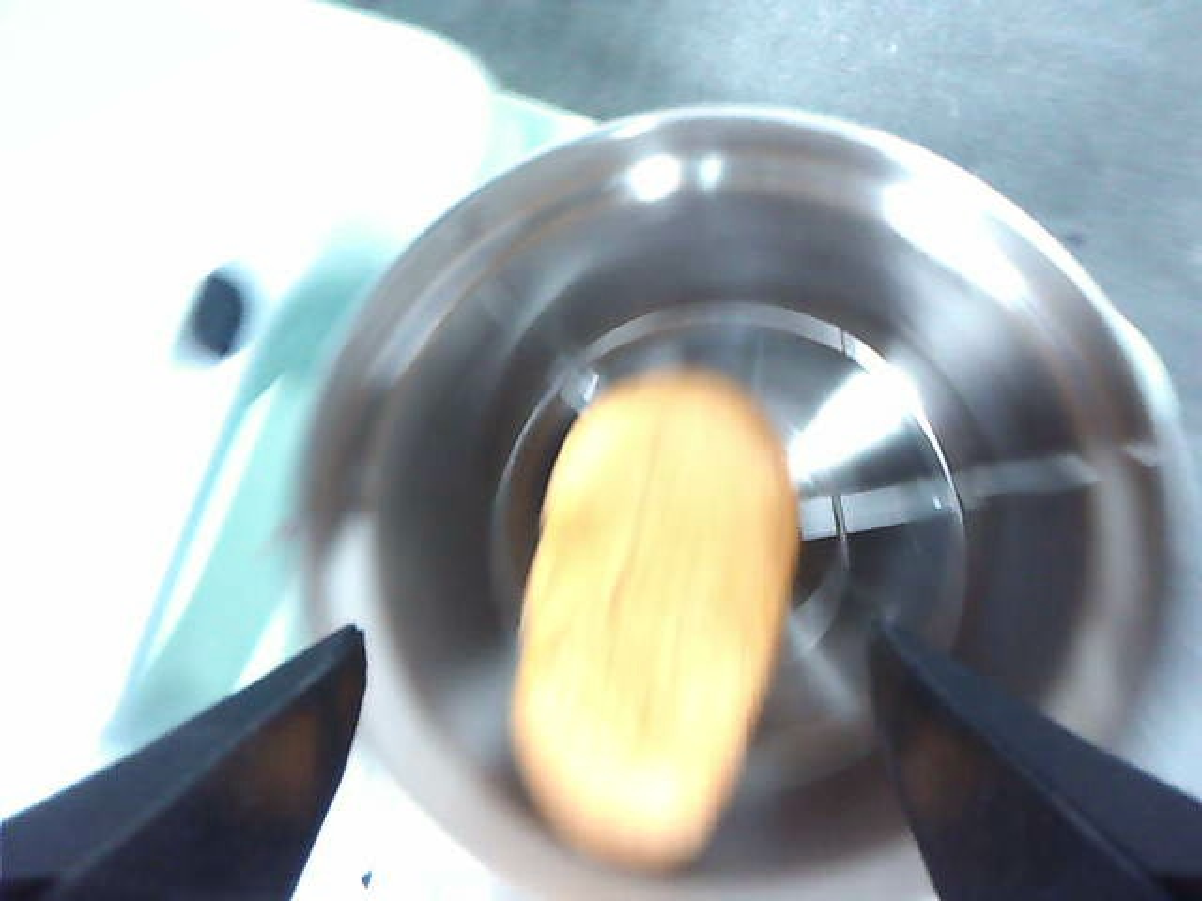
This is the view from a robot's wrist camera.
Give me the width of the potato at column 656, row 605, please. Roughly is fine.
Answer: 2in.
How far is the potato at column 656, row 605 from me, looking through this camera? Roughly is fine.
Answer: 6in.
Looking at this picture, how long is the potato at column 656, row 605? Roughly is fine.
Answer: 4in.
